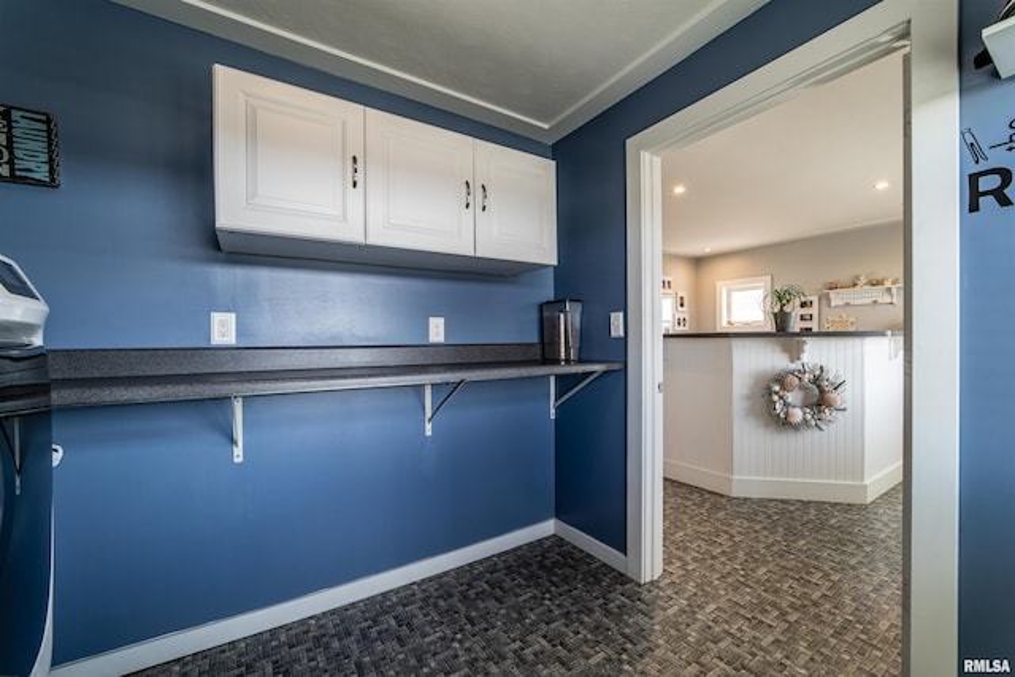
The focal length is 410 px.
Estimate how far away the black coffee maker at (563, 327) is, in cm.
225.2
